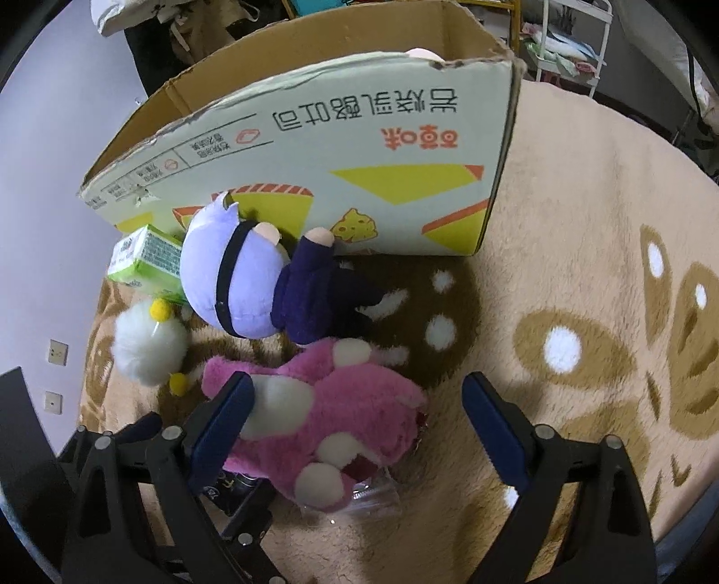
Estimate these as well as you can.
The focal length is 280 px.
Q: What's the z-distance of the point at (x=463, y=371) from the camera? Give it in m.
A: Depth: 0.134 meters.
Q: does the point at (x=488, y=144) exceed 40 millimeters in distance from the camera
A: Yes.
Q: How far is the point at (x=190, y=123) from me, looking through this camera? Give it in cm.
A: It's 6.8 centimeters away.
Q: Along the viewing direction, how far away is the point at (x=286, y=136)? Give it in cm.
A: Roughly 7.9 centimeters.
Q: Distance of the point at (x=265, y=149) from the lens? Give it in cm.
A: Roughly 8.5 centimeters from the viewpoint.
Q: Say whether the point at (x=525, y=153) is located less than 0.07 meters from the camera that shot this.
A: No.
